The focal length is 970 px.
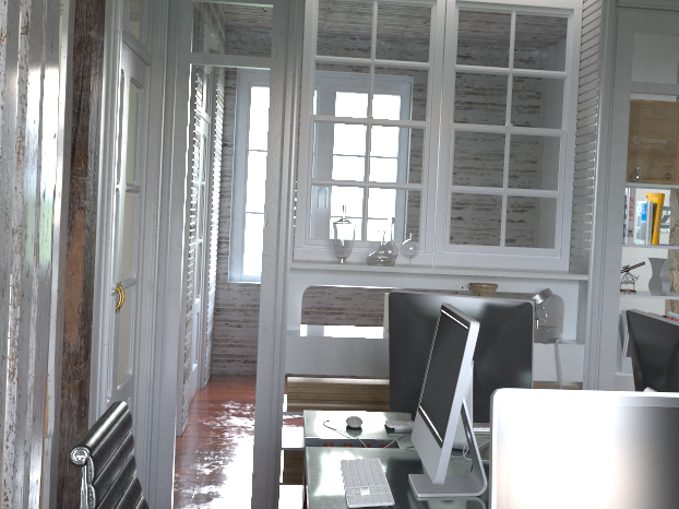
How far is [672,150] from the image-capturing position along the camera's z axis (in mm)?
4899

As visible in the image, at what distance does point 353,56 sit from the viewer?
16.5ft

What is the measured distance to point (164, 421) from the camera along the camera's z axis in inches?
185

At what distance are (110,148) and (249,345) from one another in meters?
5.26

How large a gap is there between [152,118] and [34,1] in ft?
6.48

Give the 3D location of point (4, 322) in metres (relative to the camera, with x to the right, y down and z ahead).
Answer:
(-0.81, 0.16, 2.40)

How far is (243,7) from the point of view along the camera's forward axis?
184 inches

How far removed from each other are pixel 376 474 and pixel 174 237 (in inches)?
89.3

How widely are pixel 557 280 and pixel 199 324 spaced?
3454mm

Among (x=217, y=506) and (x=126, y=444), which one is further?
(x=217, y=506)

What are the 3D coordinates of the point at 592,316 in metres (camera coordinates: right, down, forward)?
(1.26, 0.31, 4.76)

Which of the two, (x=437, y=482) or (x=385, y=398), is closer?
(x=437, y=482)

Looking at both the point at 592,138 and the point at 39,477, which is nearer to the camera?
the point at 39,477

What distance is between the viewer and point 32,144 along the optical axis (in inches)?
101

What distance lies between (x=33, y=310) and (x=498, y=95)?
3.07m

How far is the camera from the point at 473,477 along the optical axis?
8.80ft

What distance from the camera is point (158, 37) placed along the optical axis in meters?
4.47

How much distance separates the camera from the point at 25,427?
2694 millimetres

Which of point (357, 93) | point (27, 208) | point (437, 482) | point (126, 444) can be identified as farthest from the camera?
point (357, 93)

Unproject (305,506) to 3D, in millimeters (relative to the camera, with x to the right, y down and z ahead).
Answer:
(-104, 775, 3007)

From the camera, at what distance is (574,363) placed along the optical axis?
189 inches

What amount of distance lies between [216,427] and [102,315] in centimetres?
324

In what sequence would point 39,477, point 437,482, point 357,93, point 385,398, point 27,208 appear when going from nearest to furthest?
point 437,482 → point 27,208 → point 39,477 → point 385,398 → point 357,93
